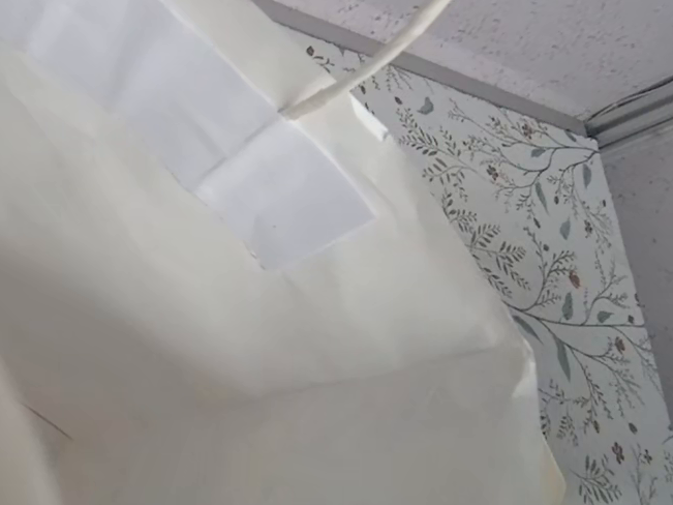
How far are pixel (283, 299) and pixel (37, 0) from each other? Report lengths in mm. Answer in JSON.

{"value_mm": 116}

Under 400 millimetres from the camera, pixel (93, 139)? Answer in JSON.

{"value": true}

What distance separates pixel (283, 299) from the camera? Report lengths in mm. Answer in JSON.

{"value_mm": 233}

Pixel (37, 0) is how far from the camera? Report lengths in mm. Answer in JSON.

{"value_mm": 168}

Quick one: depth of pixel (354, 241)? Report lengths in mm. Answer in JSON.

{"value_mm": 209}

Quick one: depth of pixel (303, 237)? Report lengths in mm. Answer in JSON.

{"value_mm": 212}

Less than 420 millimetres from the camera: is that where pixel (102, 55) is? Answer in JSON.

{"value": true}

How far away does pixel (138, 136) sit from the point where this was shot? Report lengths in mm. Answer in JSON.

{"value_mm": 199}

